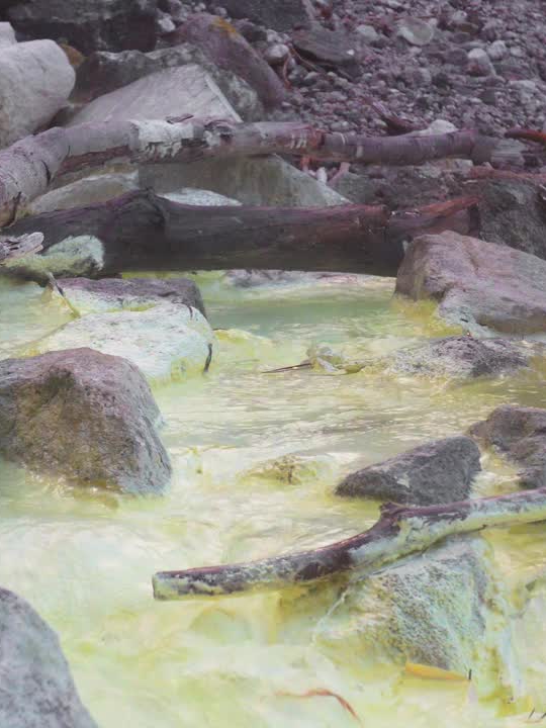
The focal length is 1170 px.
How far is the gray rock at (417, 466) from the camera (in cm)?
276.8
